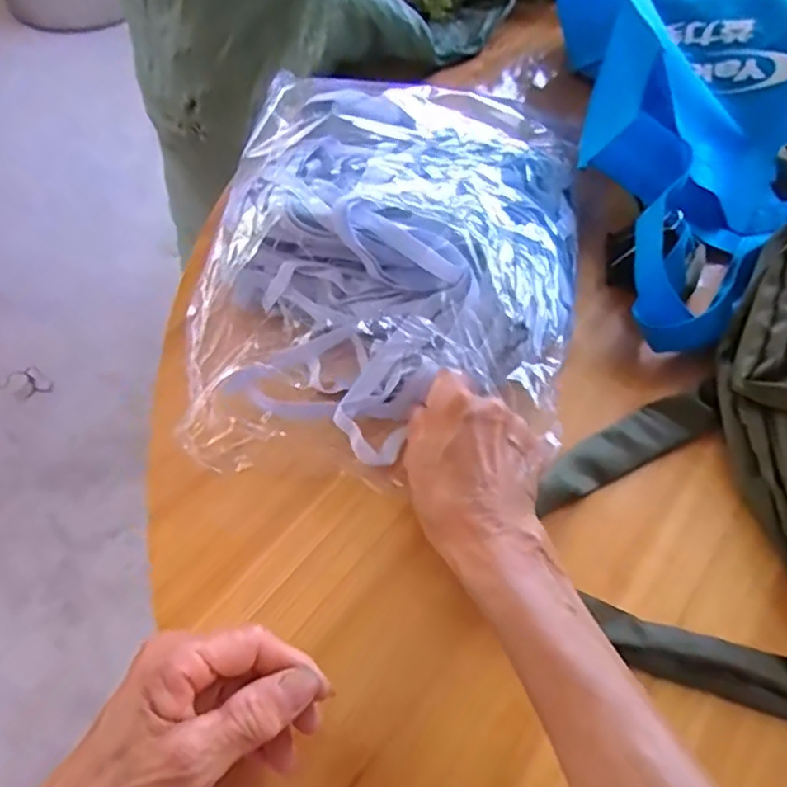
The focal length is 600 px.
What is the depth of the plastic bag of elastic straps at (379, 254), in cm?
42.1
